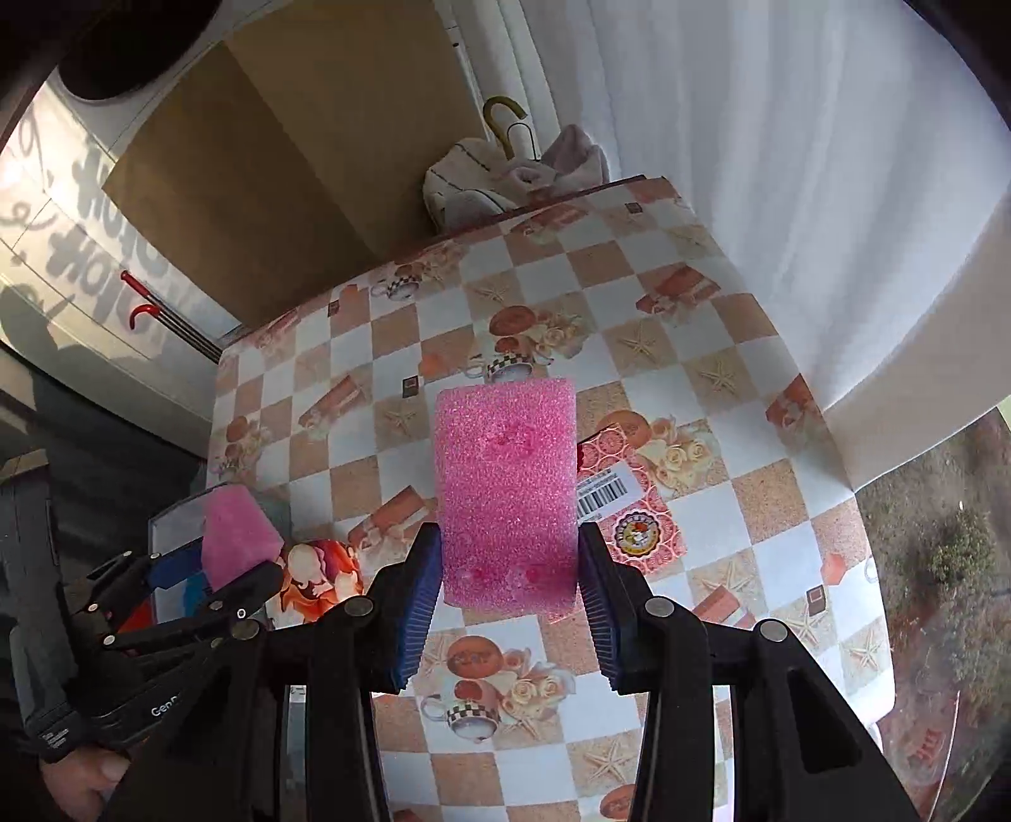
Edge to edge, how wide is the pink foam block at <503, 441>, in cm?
4cm.

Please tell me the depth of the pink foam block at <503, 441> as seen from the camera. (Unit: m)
0.11m.

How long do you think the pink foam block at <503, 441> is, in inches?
3in.

